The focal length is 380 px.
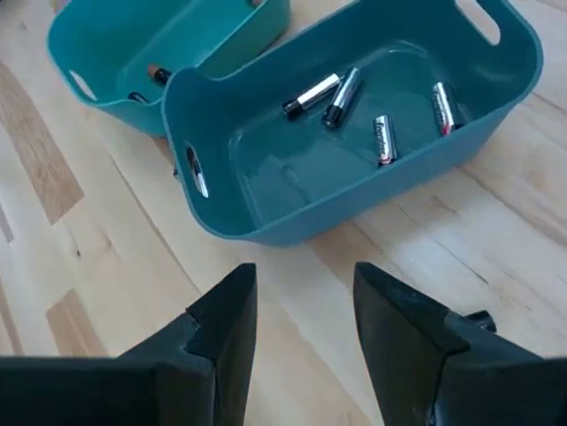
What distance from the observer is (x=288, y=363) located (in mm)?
258

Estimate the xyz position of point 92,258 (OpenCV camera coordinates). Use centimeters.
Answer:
(-17.3, 4.1, 33.8)

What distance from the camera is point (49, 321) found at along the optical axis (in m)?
0.33

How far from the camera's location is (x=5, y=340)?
339 mm

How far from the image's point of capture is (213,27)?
380 millimetres

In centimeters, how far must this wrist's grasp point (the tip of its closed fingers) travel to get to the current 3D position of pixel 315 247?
17.0

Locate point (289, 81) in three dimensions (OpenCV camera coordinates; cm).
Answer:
(0.5, -10.5, 30.8)

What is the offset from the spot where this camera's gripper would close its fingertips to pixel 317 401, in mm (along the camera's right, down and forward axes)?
(16, 101, 135)

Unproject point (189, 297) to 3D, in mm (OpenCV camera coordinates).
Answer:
(-74, 66, 296)

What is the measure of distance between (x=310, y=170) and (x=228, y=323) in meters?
0.23

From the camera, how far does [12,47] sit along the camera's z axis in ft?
1.62

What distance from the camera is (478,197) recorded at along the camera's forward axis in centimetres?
25.6

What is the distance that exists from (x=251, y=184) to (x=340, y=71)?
0.12 m

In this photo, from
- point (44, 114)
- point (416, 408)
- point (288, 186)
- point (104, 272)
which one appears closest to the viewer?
point (416, 408)

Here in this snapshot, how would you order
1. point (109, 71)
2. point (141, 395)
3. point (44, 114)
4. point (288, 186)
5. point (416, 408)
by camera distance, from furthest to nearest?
point (44, 114)
point (109, 71)
point (288, 186)
point (416, 408)
point (141, 395)

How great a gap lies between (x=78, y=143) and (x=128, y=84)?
0.267ft

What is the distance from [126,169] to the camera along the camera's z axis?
0.36 meters

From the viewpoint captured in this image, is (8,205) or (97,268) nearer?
(97,268)

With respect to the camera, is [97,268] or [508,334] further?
[97,268]

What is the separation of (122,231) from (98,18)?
0.671 feet

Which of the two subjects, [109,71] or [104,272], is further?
[109,71]

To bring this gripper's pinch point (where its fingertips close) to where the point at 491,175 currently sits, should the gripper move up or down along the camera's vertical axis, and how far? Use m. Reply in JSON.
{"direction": "up", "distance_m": 0.044}

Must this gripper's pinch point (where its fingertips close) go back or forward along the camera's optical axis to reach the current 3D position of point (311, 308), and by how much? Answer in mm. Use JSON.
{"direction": "forward", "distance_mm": 156}

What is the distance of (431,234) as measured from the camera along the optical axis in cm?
25.7

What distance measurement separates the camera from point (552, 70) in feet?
0.88

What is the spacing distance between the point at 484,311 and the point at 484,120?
0.11 metres

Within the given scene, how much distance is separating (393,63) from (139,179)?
0.785ft
